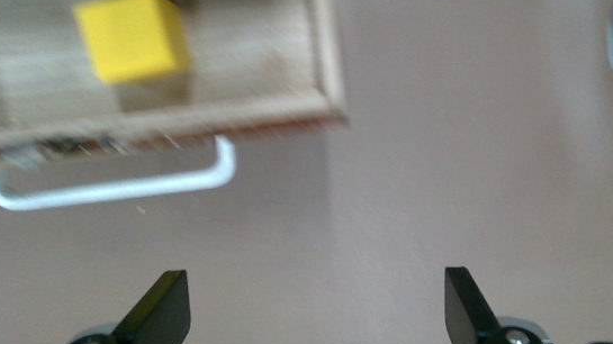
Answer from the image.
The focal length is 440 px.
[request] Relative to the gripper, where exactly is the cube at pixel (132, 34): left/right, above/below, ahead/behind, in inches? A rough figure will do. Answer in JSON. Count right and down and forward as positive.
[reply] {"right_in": -5, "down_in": -4, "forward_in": 5}
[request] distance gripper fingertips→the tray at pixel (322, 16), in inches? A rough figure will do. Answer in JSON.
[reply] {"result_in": 7}
